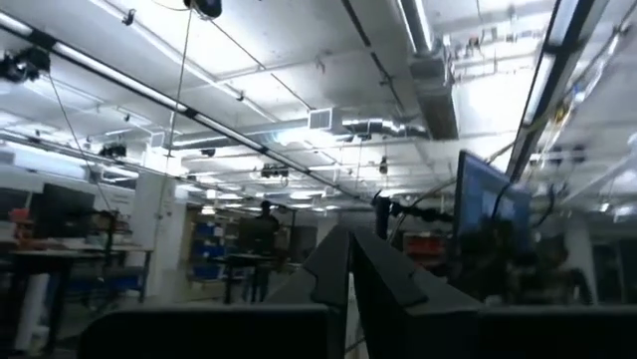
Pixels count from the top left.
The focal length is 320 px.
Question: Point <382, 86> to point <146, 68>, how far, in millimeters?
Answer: The distance is about 2487 millimeters.

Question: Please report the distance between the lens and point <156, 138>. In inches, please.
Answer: It's roughly 192.0 inches from the lens.

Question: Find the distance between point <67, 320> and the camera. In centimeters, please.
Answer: About 311.9 centimeters from the camera.

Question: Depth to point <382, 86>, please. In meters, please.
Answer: Close to 3.526 meters.

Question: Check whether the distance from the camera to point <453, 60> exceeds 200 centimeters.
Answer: yep

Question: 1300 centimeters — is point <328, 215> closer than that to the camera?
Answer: yep

